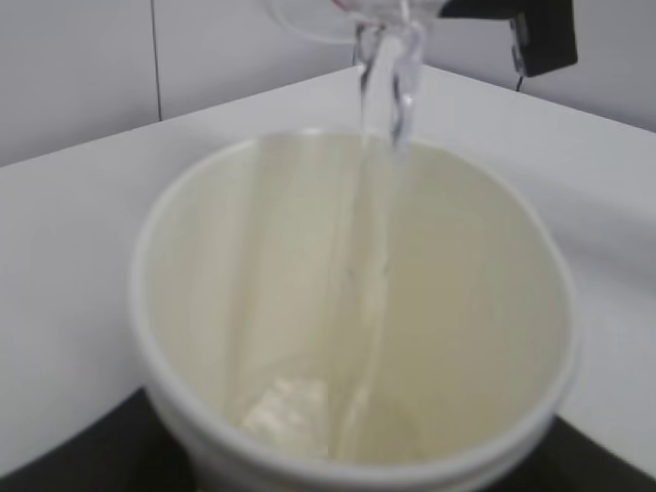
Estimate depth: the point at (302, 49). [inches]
approx. 22.1in

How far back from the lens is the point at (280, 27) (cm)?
approx. 51.6cm

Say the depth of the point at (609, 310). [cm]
approx. 27.9cm

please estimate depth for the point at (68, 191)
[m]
approx. 0.314m

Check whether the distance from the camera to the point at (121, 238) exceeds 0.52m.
no

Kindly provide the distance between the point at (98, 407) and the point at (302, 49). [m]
approx. 0.460m

